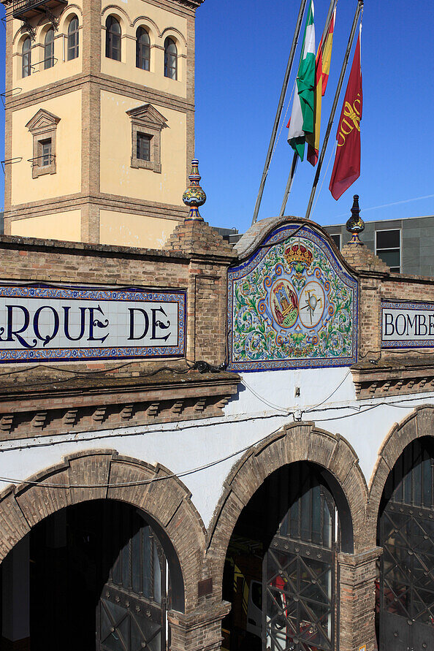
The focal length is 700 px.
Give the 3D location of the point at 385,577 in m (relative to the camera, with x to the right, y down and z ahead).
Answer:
(4.01, 6.00, 16.69)

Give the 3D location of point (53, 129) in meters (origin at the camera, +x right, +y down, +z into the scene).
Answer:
(-5.11, -6.13, 21.63)

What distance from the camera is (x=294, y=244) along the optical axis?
11.4 metres

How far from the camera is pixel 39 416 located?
25.5ft

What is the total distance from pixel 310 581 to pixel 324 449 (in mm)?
2982

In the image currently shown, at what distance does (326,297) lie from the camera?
475 inches

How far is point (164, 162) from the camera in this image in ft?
75.0

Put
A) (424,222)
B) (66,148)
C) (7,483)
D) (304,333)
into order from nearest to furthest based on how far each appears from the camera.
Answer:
(7,483) < (304,333) < (66,148) < (424,222)

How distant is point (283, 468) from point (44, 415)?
6.48 metres

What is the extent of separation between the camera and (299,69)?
14.0 metres

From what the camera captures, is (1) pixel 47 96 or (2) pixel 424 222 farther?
(2) pixel 424 222

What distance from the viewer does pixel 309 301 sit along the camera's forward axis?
1167cm

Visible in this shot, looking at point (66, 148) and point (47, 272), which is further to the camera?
point (66, 148)

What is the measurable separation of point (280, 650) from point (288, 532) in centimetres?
226

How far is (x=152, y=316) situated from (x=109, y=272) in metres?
0.89

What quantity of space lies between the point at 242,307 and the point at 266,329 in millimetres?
611

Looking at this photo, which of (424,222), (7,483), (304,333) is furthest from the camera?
(424,222)

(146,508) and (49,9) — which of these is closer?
(146,508)

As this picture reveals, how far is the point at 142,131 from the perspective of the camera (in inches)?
877

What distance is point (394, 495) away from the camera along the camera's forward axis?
1633 centimetres

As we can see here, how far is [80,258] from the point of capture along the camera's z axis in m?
8.43

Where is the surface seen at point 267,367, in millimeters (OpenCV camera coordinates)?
(793, 661, 10886)

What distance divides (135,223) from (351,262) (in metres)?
10.6
